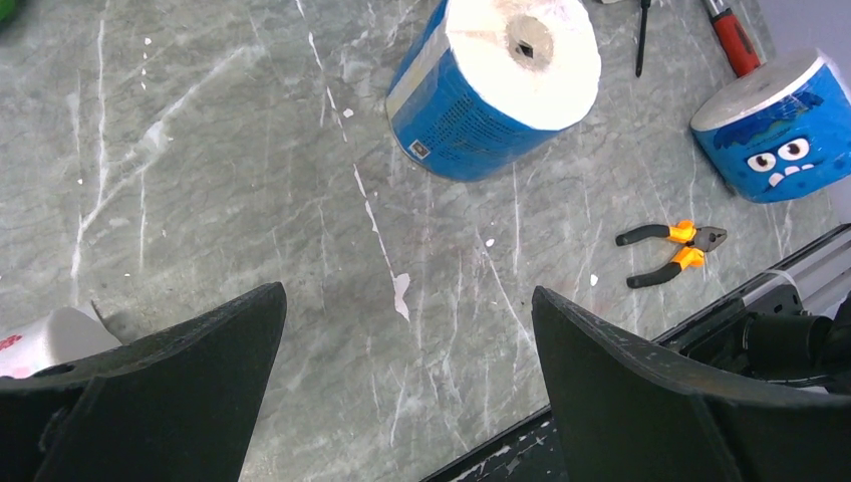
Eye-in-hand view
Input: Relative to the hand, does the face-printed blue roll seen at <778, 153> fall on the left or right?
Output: right
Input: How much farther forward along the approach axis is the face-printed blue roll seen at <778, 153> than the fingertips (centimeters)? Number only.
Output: 23.3
